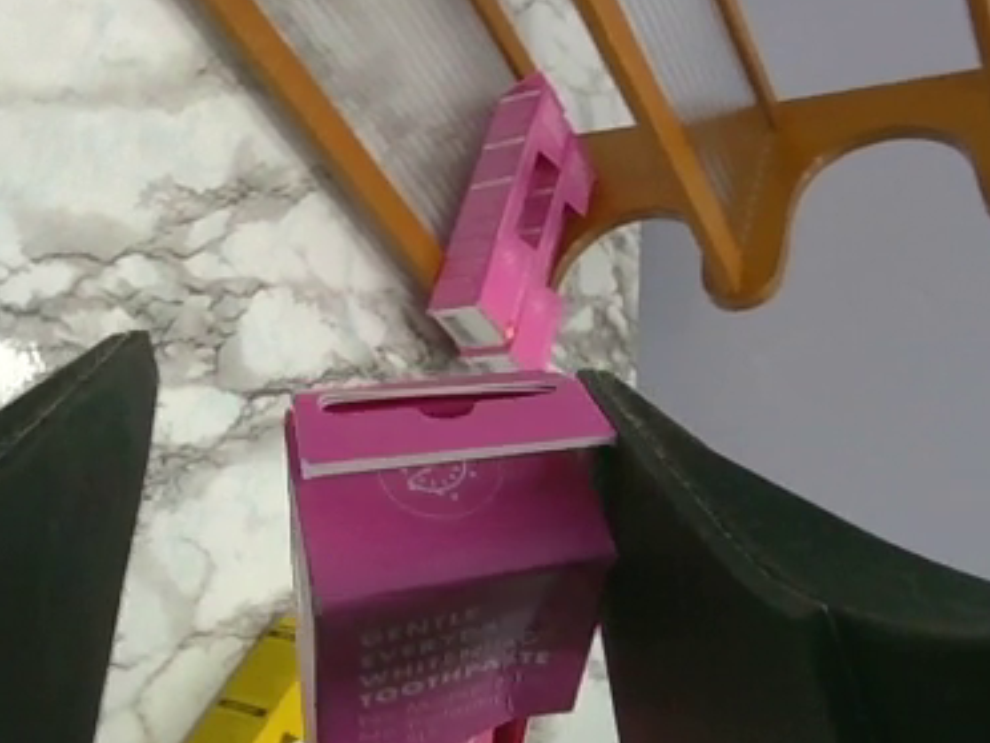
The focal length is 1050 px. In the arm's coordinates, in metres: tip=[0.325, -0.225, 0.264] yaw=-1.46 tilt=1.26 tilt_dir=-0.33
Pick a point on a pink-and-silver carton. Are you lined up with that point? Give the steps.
Pink-and-silver carton: pixel (453, 547)
Spot straight below the gripper: (359, 399)
Offset right in the image ≈ -0.014 m (measured parallel to the ground, though from here the point appears right of the landing spot)
Offset up in the image ≈ -0.018 m
Image right, in the arm's axes = (cos(yaw), sin(yaw)) = (cos(-1.46), sin(-1.46)) = (0.111, -0.994)
Image up, in the arm's axes = (-sin(yaw), cos(yaw)) = (0.994, 0.111)
Move = offset right × image right + offset up × image up = -0.014 × (0.111, -0.994) + (-0.018) × (0.994, 0.111) = (-0.019, 0.012) m
Target = tip + move = (0.325, -0.225) + (-0.019, 0.012) = (0.306, -0.213) m
Distance to move = √((-0.019)² + 0.012²) = 0.022 m
Lined up (within 0.02 m)? 0.022 ≥ 0.02, so no
